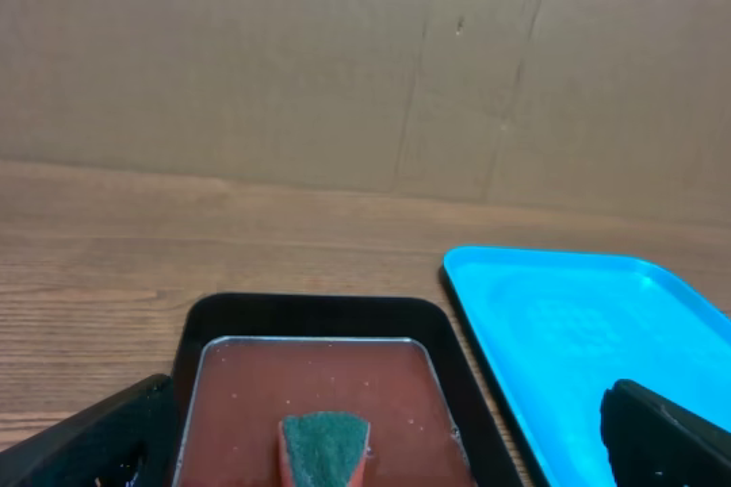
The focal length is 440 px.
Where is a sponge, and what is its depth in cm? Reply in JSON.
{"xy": [322, 437], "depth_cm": 24.5}
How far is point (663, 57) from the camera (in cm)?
61.7
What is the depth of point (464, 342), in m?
0.39
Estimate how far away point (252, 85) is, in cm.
53.1
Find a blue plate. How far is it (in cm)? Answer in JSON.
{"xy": [586, 319], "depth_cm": 44.3}
